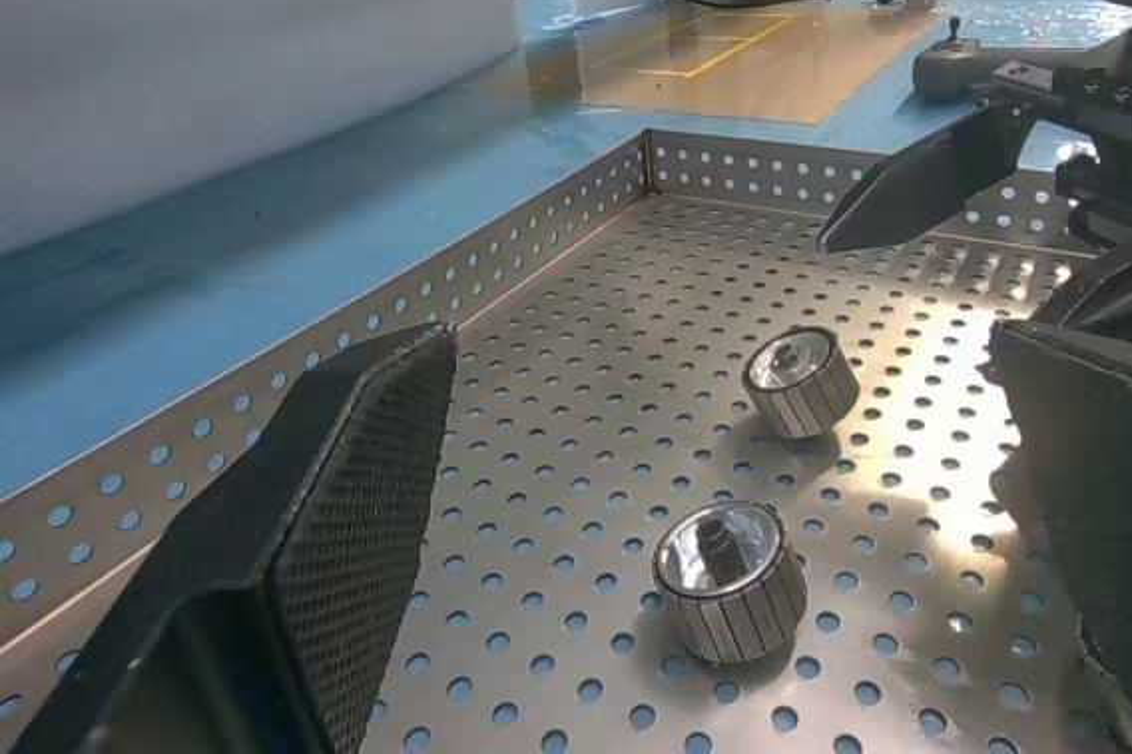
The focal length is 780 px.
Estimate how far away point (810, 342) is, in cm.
26.3
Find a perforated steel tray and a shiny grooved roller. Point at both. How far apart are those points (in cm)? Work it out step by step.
Perforated steel tray: at (612, 304), depth ~ 35.7 cm
Shiny grooved roller: at (728, 573), depth ~ 18.6 cm
Difference across the image ~ 6.8 cm
Depth difference = 35.7 - 18.6 = 17.1 cm
Straight-line distance = sqrt(difference across the image**2 + depth difference**2) = sqrt(6.8**2 + 17.1**2) = 18.4 cm
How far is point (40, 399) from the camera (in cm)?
31.9
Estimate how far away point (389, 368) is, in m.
0.08
